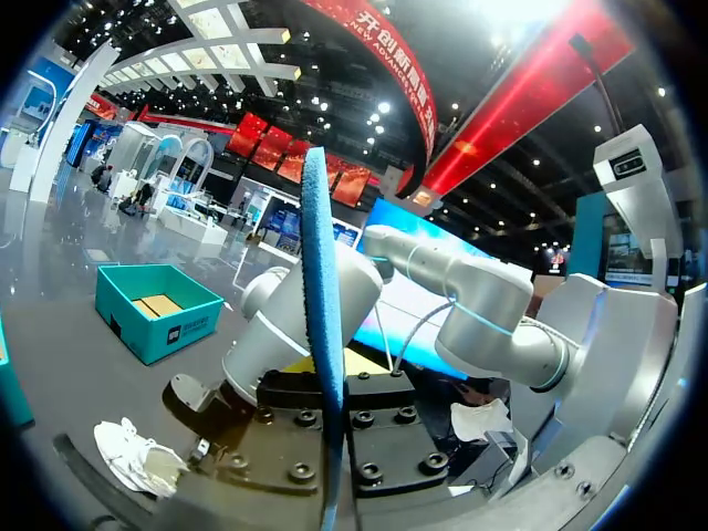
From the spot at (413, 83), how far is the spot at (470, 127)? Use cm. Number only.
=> 147.6
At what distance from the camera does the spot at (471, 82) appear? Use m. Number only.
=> 2.890
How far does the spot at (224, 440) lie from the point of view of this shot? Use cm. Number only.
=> 16.8
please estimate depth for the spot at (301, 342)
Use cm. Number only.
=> 20.1
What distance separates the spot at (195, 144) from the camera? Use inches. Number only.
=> 169.2
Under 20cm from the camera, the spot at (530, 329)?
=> No
